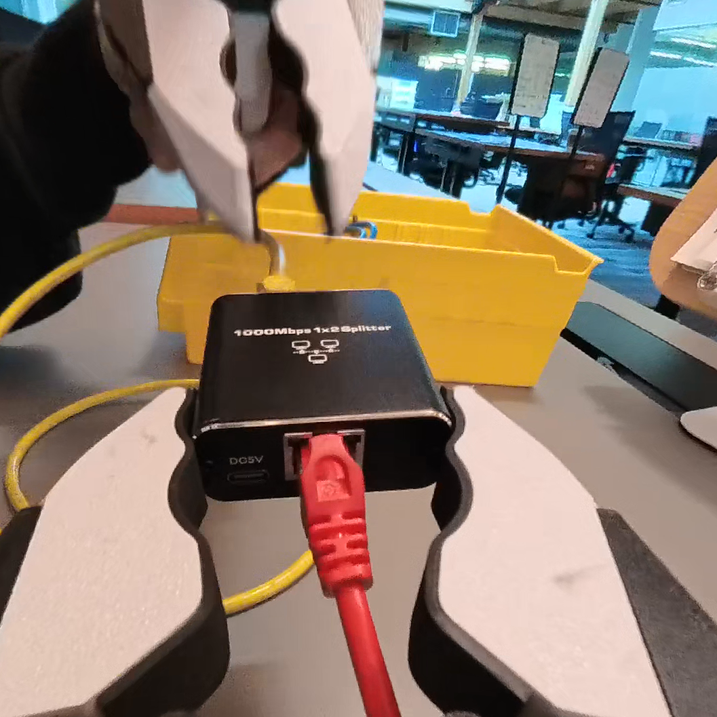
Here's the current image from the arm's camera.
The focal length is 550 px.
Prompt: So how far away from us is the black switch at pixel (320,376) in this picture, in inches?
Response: 4.6 inches

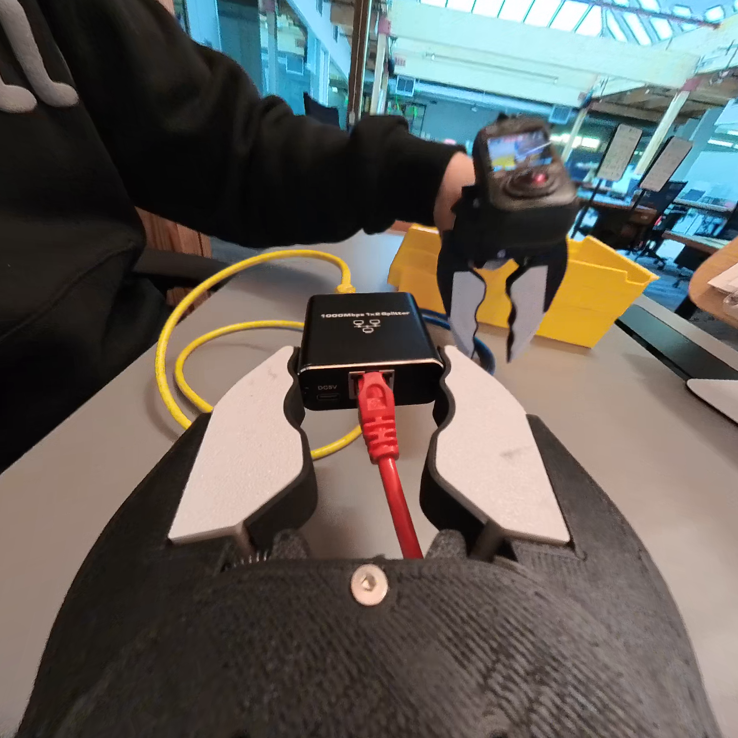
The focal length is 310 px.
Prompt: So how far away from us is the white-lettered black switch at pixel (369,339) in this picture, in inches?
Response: 4.6 inches

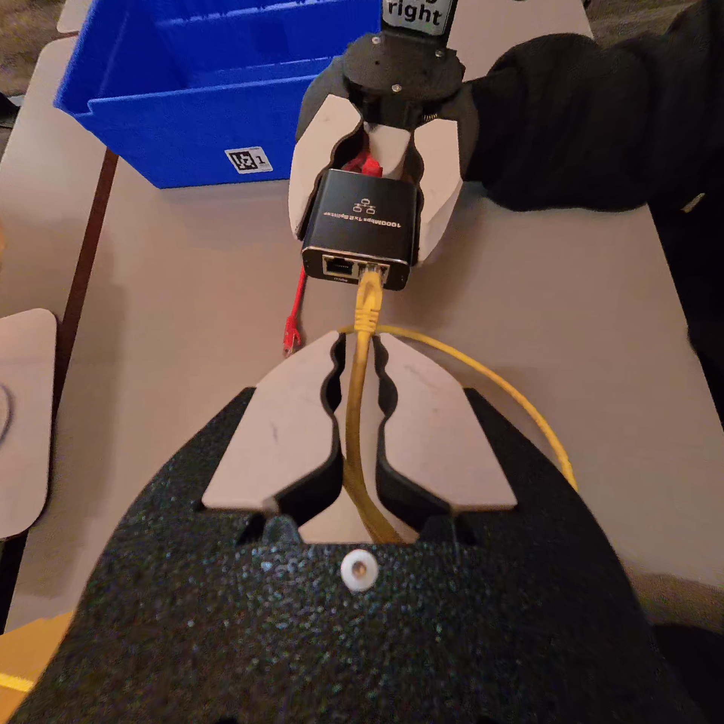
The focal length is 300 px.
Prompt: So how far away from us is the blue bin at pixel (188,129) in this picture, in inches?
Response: 11.1 inches

